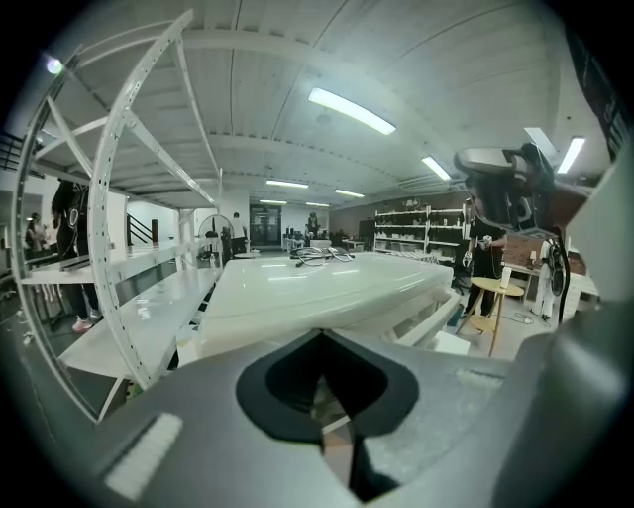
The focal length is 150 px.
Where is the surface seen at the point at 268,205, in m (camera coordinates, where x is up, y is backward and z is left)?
(1.731, -4.901, 1.696)

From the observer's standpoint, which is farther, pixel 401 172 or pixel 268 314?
pixel 401 172

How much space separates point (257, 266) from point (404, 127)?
2.952 meters

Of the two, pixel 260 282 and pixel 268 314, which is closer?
pixel 268 314

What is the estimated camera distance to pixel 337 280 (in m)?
0.172

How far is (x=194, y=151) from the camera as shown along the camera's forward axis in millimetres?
930

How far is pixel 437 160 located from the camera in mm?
2429

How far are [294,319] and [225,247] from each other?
3.604 metres

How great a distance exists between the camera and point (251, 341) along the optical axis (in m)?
0.093

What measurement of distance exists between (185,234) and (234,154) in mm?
2312

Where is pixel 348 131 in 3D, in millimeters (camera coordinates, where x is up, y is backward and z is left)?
(2147, -2114, -525)

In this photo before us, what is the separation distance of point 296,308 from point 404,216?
5.100 meters

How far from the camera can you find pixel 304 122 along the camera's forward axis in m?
1.928

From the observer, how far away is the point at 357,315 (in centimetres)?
12.4

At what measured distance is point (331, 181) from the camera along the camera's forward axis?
181.04 inches

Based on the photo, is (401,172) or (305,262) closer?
(305,262)

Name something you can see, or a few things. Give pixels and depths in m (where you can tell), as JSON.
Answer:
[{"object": "oven", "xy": [317, 293], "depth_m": 0.140}, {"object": "glasses", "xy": [322, 255]}]

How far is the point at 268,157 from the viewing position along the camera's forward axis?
3.058 m
